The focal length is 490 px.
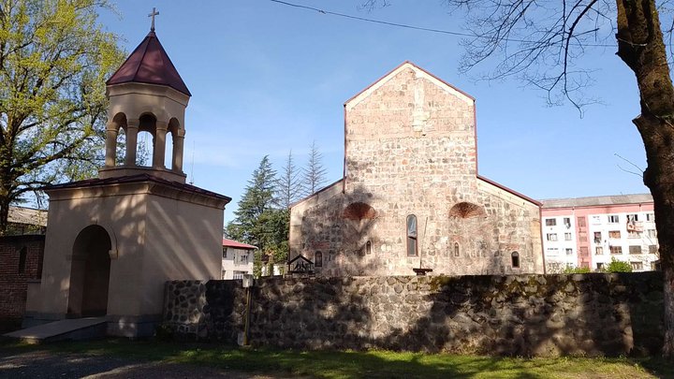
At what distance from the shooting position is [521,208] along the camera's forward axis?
19984mm

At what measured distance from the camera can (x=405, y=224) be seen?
21.2 meters

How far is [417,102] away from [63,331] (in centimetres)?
1628

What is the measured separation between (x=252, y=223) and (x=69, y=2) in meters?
34.8

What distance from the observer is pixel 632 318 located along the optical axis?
8.75 m

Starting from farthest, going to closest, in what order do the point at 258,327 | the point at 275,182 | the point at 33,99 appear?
the point at 275,182
the point at 33,99
the point at 258,327

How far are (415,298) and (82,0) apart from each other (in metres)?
20.9

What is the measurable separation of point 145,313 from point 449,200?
13173 mm

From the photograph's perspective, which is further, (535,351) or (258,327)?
(258,327)

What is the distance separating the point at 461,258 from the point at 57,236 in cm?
1469

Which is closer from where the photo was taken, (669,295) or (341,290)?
(669,295)

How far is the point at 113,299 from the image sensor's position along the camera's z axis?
40.9ft

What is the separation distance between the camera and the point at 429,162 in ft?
70.5

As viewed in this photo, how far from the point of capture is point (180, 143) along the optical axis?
15555 millimetres

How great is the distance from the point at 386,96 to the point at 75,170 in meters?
14.0

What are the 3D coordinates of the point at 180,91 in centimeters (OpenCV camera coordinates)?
(-493, -309, 1541)

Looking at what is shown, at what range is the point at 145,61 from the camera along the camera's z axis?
1563 cm

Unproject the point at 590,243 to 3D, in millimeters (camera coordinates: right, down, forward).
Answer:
(34314, 7358, 66438)

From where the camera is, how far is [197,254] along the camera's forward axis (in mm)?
14422

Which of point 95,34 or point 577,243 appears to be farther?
point 577,243

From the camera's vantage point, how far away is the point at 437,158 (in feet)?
70.2

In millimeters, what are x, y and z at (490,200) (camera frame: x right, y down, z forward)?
(6390, 469, 20469)

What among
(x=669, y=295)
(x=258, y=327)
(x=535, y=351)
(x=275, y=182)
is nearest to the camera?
(x=669, y=295)
